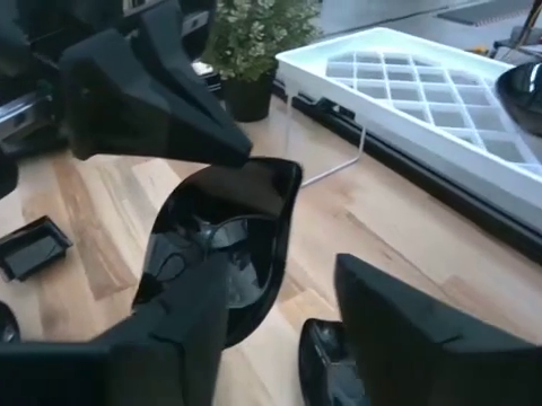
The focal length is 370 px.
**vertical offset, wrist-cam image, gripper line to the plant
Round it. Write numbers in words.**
up ten centimetres

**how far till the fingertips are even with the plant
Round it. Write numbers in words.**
thirty-six centimetres

